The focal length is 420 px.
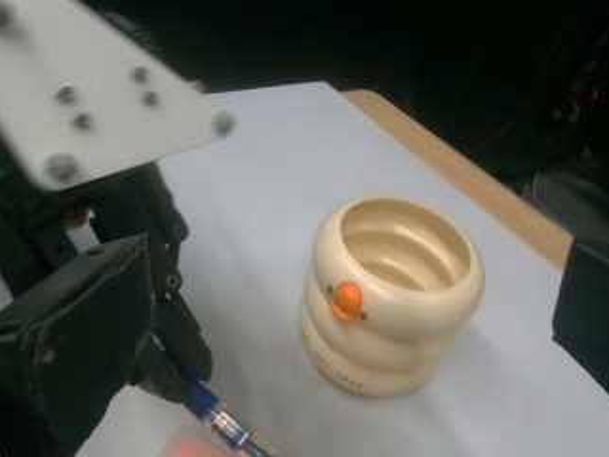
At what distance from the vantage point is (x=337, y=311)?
0.22m

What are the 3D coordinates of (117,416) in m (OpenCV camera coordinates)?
(-0.109, 0.109, 0.240)

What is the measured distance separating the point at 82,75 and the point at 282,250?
261 millimetres

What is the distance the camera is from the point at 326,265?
0.23 metres

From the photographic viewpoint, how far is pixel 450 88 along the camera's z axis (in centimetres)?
157.6

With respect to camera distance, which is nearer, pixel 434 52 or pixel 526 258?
pixel 526 258

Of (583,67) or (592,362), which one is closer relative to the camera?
(592,362)

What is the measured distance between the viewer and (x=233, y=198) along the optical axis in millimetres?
400

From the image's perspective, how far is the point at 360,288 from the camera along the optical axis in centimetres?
21.3

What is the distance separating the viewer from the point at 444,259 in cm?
27.2

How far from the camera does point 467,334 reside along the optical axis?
0.32 meters

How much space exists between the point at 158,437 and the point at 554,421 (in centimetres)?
25.6

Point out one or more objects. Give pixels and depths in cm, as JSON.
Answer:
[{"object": "hollow", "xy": [398, 250], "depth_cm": 29.3}]

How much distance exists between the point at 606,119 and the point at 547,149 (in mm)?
286

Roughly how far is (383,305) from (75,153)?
155mm

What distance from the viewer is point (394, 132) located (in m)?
0.60

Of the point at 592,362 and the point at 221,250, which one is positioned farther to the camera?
the point at 221,250

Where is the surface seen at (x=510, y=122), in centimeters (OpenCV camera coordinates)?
(74.2, -38.0, 147.3)
